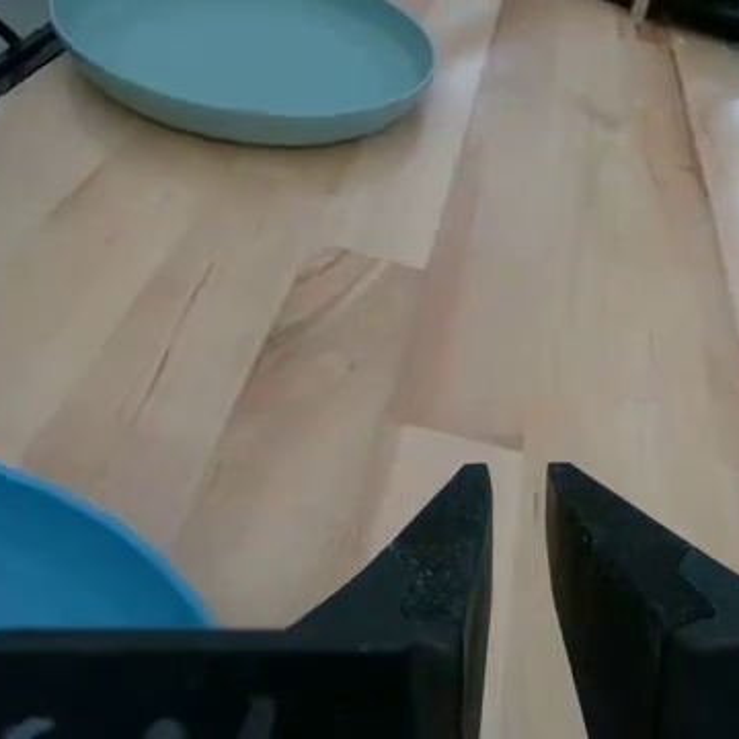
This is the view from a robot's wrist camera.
<question>To back off from the pale teal plate at pixel (x=245, y=62), should the gripper slide right or left?</question>
<answer>right</answer>
<question>Which vertical image direction should the gripper follow to line up with the pale teal plate at pixel (x=245, y=62)?</question>
<answer>up</answer>
